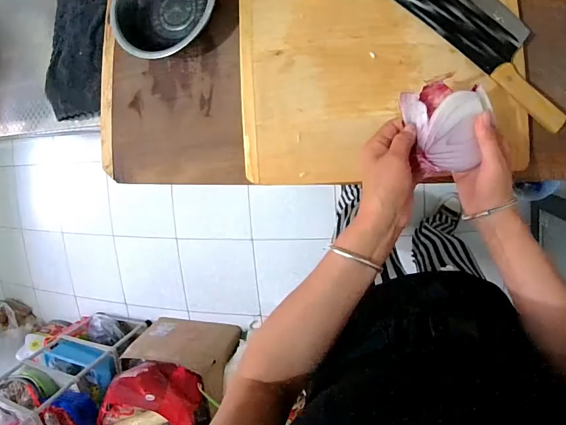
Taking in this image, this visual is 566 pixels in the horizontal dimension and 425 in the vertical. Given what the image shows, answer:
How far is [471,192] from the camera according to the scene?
0.395 m

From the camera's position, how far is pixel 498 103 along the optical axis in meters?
0.449

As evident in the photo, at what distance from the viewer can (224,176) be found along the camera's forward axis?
0.560 m

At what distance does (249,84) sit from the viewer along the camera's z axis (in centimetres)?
50.6

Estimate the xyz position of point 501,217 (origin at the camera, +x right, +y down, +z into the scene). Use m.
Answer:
(0.219, 0.010, 0.367)

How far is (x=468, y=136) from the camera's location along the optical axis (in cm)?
36.8

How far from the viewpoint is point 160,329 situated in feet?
4.641

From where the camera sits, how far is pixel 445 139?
1.201ft

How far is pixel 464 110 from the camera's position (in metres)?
0.360

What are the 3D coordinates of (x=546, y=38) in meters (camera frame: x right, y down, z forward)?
(0.367, -0.237, 0.441)

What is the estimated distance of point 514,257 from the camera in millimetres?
361

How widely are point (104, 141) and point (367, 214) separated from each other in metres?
0.434

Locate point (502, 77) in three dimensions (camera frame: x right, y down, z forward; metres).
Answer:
(0.271, -0.163, 0.431)
